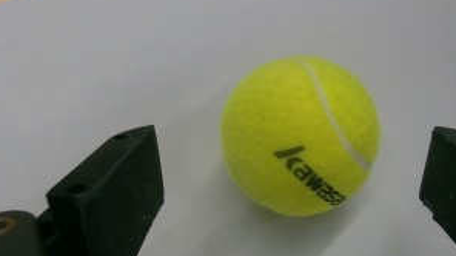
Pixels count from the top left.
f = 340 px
(1) To pick up the yellow-green tennis ball at (301, 125), how wide is it across in meters?
Solution: 0.059
(2) Give me the range from the camera to the yellow-green tennis ball at (301, 125). Report lengths in meters.
Solution: 0.111
